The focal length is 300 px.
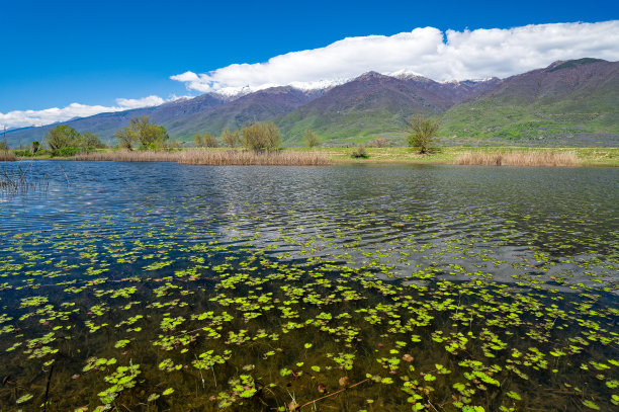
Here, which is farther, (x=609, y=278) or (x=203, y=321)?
(x=609, y=278)

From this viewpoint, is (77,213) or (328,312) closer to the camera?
(328,312)

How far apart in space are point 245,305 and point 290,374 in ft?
11.0

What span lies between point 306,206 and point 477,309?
18.8 m

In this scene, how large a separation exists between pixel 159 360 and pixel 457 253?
13565mm

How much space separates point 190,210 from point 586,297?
24234 mm

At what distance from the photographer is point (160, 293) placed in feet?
33.5

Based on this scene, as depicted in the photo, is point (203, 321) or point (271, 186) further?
point (271, 186)

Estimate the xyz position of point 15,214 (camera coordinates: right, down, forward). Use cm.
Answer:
(-2141, 59, 2222)

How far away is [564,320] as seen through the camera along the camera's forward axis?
901 centimetres

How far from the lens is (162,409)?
225 inches

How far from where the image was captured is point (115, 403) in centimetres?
573

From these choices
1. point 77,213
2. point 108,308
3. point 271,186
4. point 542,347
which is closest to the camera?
point 542,347

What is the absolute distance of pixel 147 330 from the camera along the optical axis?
8.10 metres

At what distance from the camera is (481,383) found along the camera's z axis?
6.47 meters

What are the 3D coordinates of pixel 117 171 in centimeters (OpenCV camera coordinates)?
(-3958, -710, 6297)

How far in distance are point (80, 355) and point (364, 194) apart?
30.3m

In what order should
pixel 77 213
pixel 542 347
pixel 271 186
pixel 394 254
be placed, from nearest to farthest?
pixel 542 347
pixel 394 254
pixel 77 213
pixel 271 186

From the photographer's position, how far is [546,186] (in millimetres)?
42531

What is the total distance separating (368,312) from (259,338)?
3416mm

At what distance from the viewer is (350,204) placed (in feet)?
93.0

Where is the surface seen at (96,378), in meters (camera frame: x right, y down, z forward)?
(-4.44, 3.59, 6.36)

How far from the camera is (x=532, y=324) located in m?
8.73
